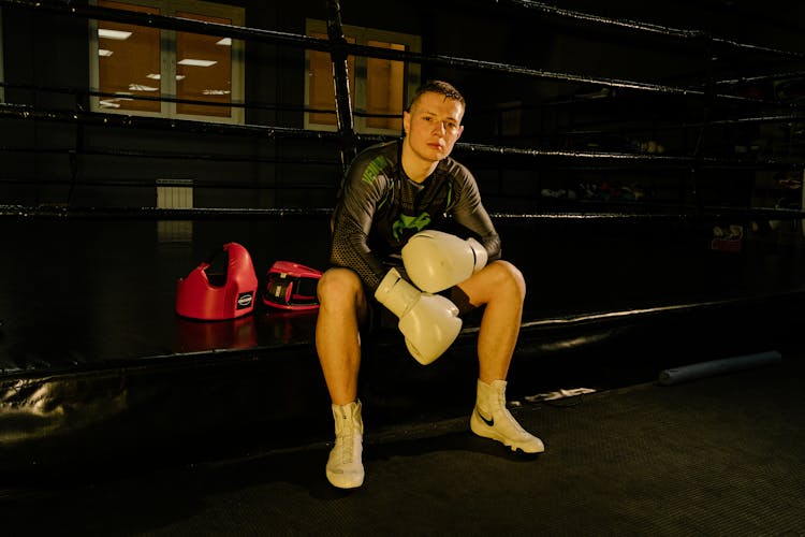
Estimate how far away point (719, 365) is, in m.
2.047
